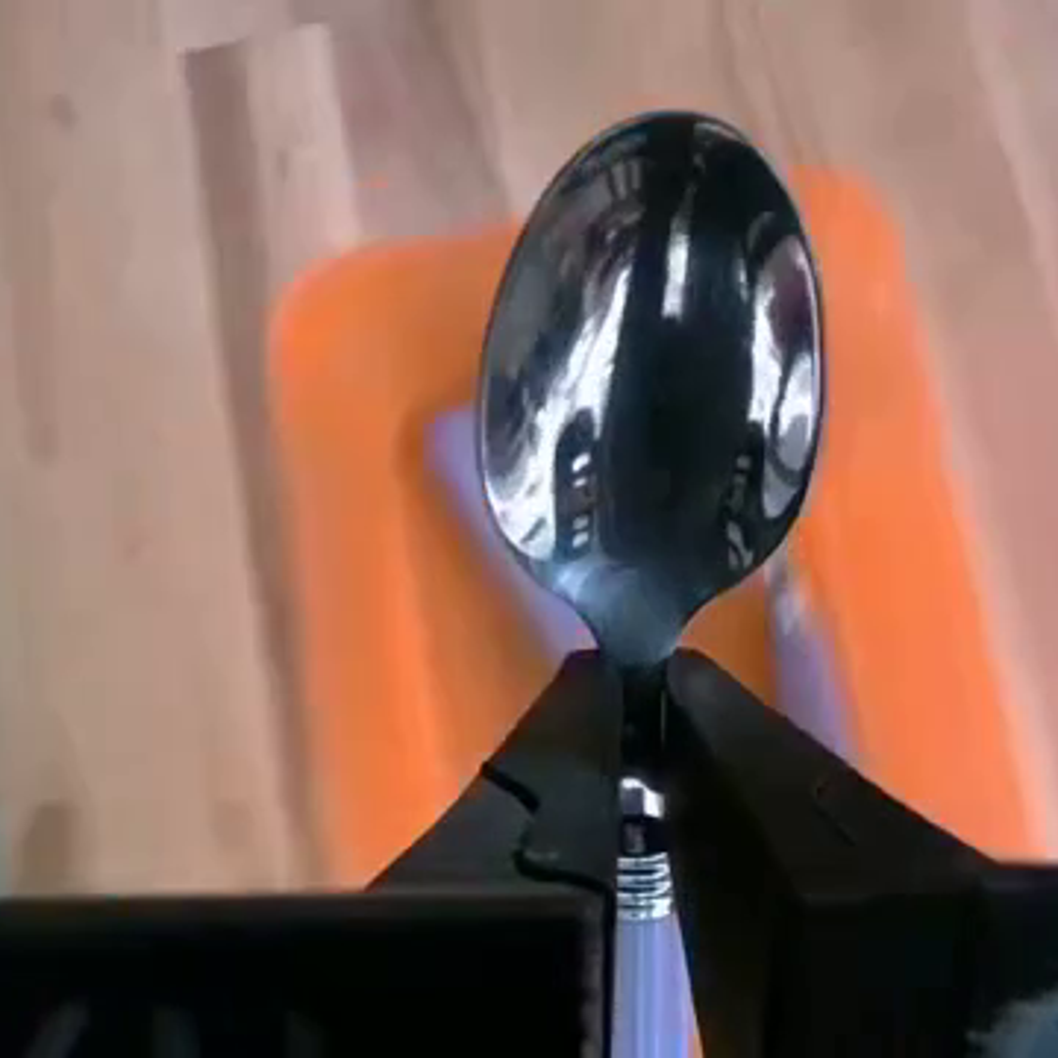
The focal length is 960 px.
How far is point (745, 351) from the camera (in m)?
0.096
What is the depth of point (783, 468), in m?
0.099
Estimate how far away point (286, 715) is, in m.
0.248
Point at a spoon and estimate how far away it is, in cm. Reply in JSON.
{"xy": [650, 401], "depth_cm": 9.6}
